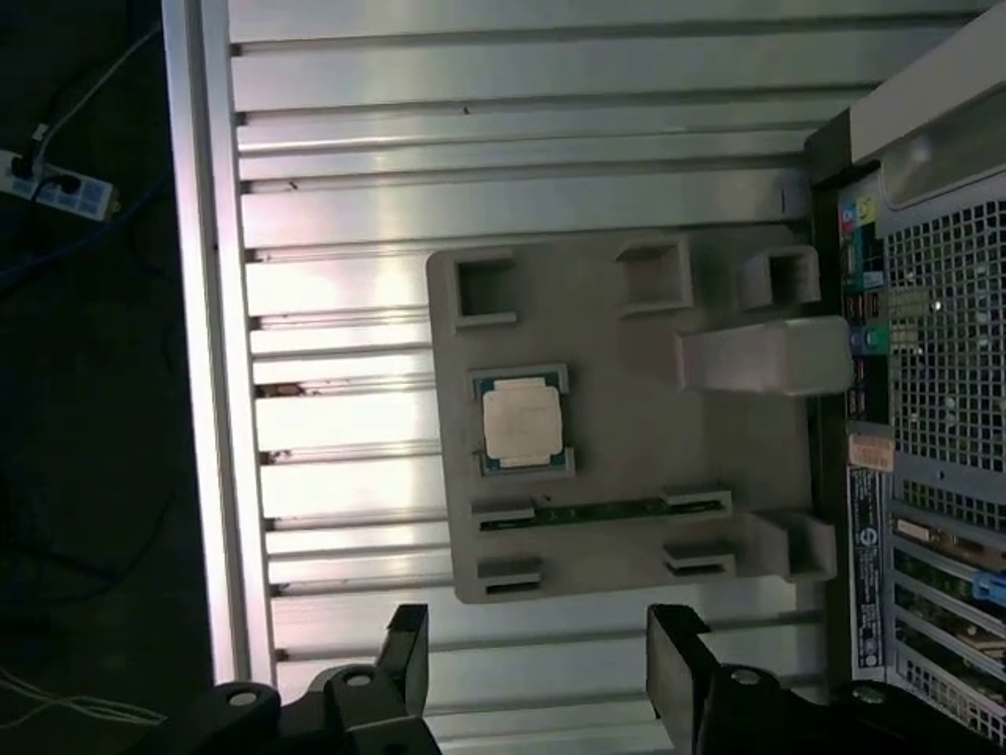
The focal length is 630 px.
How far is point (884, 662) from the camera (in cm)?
36.4
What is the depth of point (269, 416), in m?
0.365
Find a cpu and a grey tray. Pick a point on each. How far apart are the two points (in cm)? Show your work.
Cpu: at (522, 422), depth: about 34.8 cm
Grey tray: at (629, 449), depth: about 36.6 cm
Offset in the image plane: about 6.5 cm
Depth offset = 36.6 - 34.8 = 1.8 cm
Straight-line distance = sqrt(offset in the image plane^2 + depth offset^2) = sqrt(6.5^2 + 1.8^2) = 6.7 cm
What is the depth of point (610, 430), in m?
0.365
